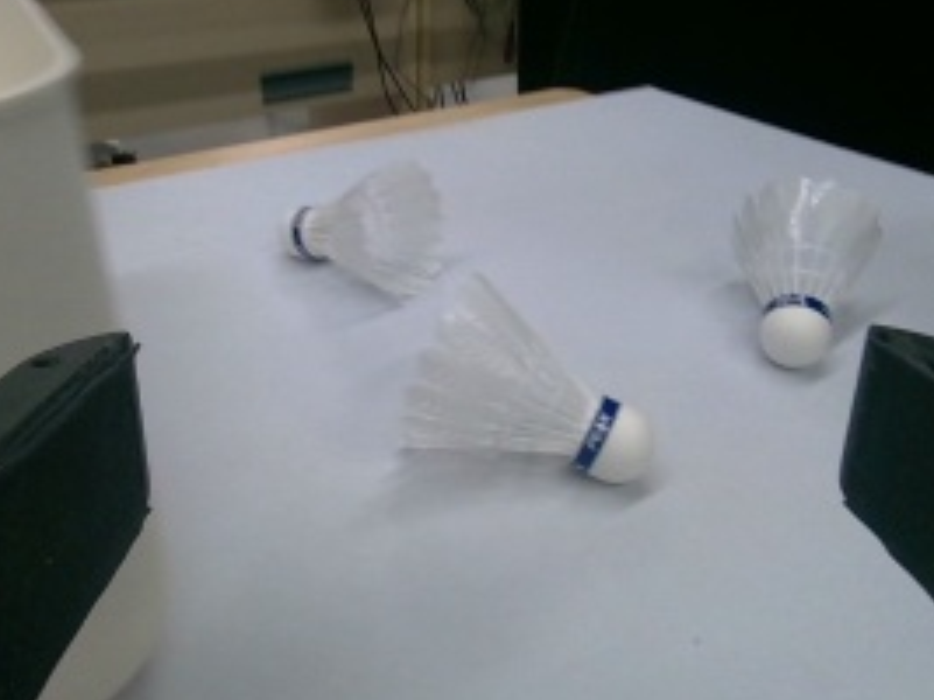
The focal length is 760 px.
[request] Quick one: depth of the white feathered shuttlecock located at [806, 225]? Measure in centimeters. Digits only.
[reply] 32
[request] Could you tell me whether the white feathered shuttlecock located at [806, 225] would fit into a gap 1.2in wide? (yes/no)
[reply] No
